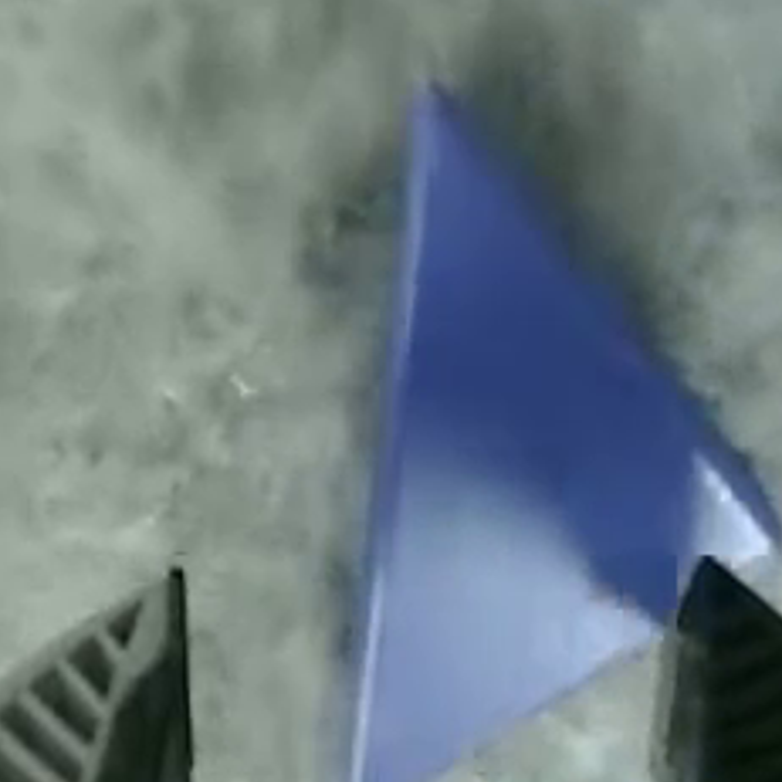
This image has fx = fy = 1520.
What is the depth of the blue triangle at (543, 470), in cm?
12.5
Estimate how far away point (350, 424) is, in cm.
13.0
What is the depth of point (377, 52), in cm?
11.8
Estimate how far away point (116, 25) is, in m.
0.117
